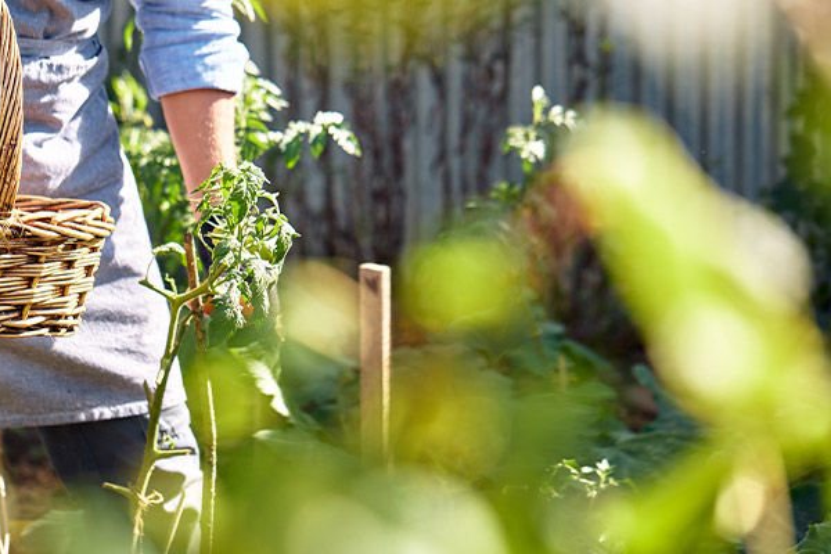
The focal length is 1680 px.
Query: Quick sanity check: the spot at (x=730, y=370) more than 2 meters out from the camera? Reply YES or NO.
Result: NO
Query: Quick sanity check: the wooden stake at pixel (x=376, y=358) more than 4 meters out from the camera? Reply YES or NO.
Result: NO
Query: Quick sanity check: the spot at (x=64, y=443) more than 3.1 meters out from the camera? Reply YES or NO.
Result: NO
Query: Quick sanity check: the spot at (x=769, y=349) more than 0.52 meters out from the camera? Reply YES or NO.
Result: YES
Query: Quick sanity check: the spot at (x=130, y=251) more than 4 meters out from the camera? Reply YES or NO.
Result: NO
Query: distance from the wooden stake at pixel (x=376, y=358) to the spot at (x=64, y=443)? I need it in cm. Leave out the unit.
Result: 49.5
